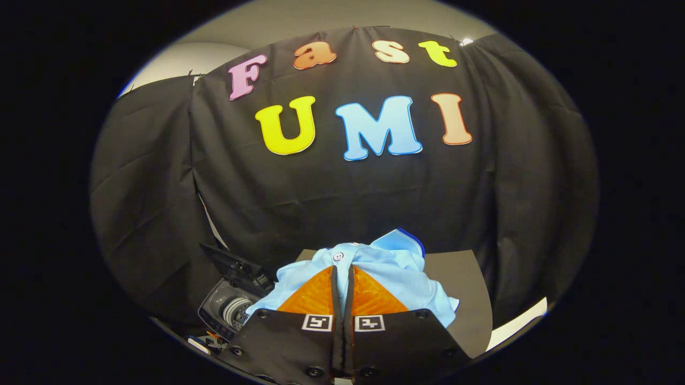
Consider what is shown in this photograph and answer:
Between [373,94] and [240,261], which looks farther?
[373,94]

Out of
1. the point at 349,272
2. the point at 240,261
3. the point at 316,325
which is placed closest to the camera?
the point at 316,325

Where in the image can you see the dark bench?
(465, 289)

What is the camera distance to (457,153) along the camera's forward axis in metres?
0.661

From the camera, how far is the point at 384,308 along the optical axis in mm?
80

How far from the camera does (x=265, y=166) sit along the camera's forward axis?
811mm

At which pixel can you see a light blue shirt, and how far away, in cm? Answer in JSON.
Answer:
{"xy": [396, 273], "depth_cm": 13.2}

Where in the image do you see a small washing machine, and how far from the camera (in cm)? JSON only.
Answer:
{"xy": [230, 309], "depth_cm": 44.2}

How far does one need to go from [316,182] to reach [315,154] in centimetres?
15.6

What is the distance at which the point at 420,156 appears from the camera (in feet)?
2.297

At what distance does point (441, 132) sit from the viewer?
0.644m

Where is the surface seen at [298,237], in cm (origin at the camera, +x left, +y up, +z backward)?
(27.1, -24.2, -92.8)

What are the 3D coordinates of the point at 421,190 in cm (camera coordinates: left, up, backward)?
(-33.9, 5.1, -75.6)

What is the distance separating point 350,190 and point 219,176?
728mm

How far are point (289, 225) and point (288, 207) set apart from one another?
0.391 feet

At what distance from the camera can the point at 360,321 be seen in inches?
2.51

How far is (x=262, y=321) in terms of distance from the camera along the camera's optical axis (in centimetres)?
5.6

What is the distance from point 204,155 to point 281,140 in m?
0.483

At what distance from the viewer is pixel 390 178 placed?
76.6 centimetres

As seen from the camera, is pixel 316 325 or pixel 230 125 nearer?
pixel 316 325
